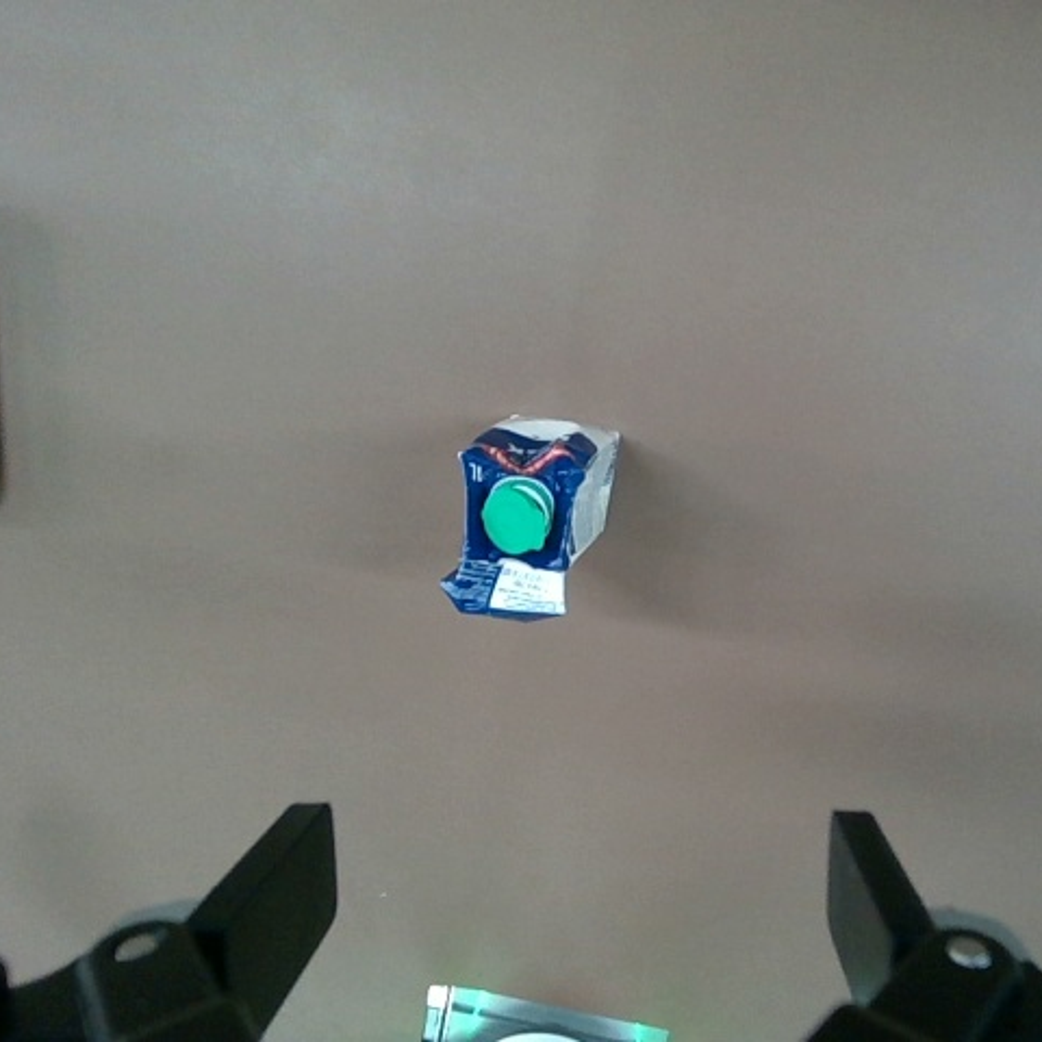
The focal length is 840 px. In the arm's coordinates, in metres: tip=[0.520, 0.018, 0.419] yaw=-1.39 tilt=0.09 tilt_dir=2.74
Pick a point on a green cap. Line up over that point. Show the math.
Green cap: pixel (517, 515)
Going straight down, the gripper lands at: (652, 495)
Gap right in the picture: about -0.055 m
Gap up in the picture: about 0.023 m, after correcting for the viewing angle (in raw pixels, the point is below the landing spot)
Picture right, in the arm's axes = (cos(yaw), sin(yaw)) = (cos(-1.39), sin(-1.39)) = (0.180, -0.984)
Picture up, in the arm's axes = (-sin(yaw), cos(yaw)) = (0.984, 0.180)
Move = gap right * picture right + gap up * picture up = -0.055 * (0.180, -0.984) + 0.023 * (0.984, 0.180) = (0.013, 0.058) m
Goal = tip + move = (0.520, 0.018) + (0.013, 0.058) = (0.533, 0.076) m
Length of the move = sqrt(0.013^2 + 0.058^2) = 0.059 m
Lined up to begin with (within 0.02 m)? 0.059 >= 0.02, so no
